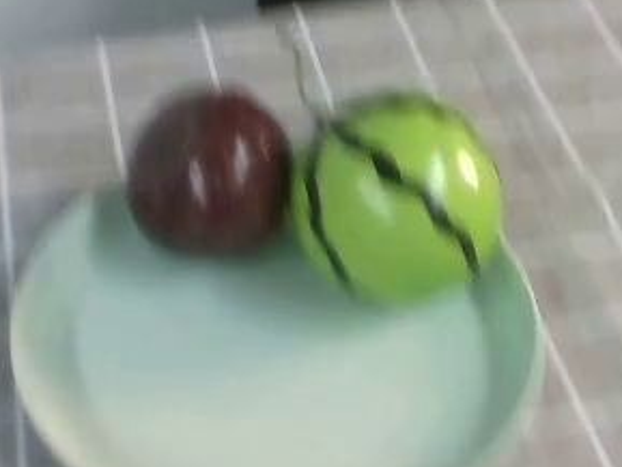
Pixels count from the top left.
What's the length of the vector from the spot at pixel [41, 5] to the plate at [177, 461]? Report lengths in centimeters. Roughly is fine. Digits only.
61
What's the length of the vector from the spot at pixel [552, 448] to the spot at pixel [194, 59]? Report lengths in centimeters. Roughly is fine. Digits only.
27
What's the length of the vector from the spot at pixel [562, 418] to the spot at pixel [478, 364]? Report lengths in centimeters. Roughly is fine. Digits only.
4
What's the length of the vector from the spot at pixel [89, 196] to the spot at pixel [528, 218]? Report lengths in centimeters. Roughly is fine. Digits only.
18
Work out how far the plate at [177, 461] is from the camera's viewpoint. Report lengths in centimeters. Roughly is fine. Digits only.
45
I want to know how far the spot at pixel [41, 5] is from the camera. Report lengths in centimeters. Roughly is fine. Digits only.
98
